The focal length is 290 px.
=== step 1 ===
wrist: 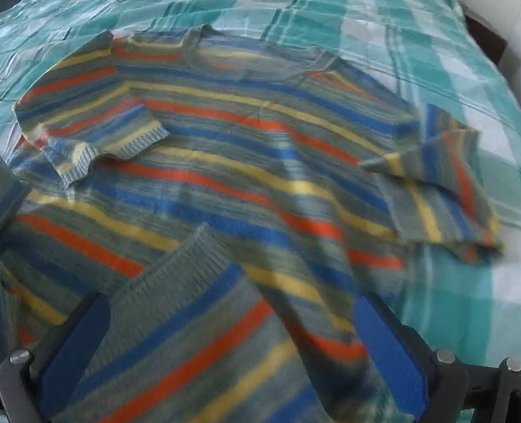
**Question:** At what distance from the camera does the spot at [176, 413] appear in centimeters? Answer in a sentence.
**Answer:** From the viewpoint of this photo, the spot at [176, 413] is 11.4 cm away.

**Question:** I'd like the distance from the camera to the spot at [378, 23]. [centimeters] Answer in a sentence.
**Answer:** Measured from the camera, the spot at [378, 23] is 40.8 cm away.

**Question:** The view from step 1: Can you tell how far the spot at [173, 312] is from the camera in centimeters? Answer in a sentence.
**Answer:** From where the picture was taken, the spot at [173, 312] is about 14.6 cm away.

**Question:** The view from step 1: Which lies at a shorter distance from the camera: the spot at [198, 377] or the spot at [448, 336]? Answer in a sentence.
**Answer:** Of the spot at [198, 377] and the spot at [448, 336], nearest the camera position is the spot at [198, 377].

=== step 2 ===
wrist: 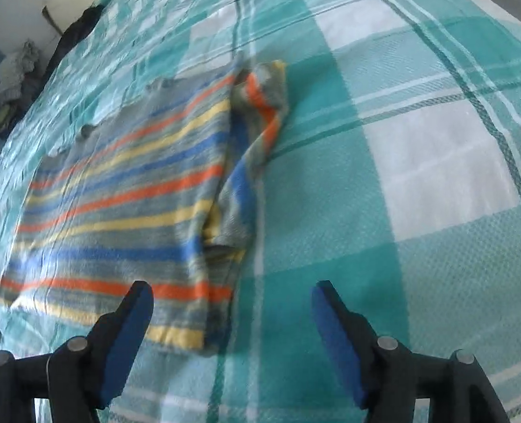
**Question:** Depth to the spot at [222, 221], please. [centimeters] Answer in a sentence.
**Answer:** In camera coordinates, the spot at [222, 221] has a depth of 17.0 cm.

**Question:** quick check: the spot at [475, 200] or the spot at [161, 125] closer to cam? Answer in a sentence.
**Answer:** Of the spot at [475, 200] and the spot at [161, 125], the shallower in depth is the spot at [475, 200].

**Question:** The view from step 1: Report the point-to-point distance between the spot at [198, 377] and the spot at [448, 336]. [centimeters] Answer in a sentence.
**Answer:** The segment joining the spot at [198, 377] and the spot at [448, 336] has a length of 17.3 cm.

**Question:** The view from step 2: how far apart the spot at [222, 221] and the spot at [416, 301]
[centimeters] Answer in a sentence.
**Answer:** The actual distance between the spot at [222, 221] and the spot at [416, 301] is close to 11.6 cm.

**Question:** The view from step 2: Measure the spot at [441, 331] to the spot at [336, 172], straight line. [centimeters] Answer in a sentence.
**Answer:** The 3D distance between the spot at [441, 331] and the spot at [336, 172] comes to 10.2 cm.

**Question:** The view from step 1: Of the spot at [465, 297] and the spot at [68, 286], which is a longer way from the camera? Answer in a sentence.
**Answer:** As for the spot at [465, 297] and the spot at [68, 286], the farther away is the spot at [465, 297].

